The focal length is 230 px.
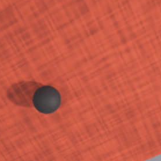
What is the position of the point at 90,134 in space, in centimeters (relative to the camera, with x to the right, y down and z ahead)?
(1.4, 8.4, 36.2)

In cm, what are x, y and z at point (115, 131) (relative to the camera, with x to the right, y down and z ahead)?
(5.3, 8.0, 36.6)

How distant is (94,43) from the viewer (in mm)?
324

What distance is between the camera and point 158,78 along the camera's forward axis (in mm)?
350

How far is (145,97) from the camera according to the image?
356 mm

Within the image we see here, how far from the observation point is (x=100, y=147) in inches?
14.59

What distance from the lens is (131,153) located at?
0.379 meters

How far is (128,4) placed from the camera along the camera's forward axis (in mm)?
316

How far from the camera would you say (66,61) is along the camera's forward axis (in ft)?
1.072

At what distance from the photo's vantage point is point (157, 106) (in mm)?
362
